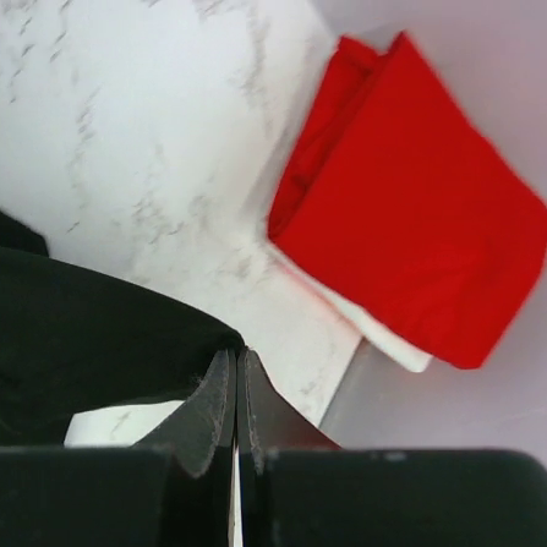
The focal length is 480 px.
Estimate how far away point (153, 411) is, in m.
0.377
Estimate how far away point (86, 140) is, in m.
0.325
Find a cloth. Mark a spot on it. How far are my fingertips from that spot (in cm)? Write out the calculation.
Where the fingertips would meet: at (237, 361), depth: about 14.9 cm
Cloth: at (399, 208), depth: about 40.2 cm
Forward = object depth - fingertip depth = 40.2 - 14.9 = 25.3 cm
Right of the fingertips: about 13.3 cm
Down from the fingertips: about -9.3 cm
Total distance = sqrt(forward^2 + right^2 + down^2) = sqrt(25.3^2 + 13.3^2 + (-9.3)^2) = 30.1 cm
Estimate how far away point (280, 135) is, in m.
0.428
